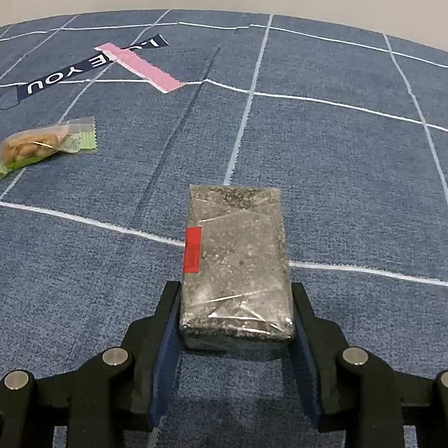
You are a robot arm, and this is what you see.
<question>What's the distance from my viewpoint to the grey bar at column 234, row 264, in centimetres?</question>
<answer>10.8 centimetres</answer>
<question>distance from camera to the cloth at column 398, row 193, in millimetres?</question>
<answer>163 millimetres</answer>
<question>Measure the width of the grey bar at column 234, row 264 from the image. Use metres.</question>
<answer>0.035 metres</answer>
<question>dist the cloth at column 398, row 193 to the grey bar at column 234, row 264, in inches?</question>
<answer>4.2 inches</answer>
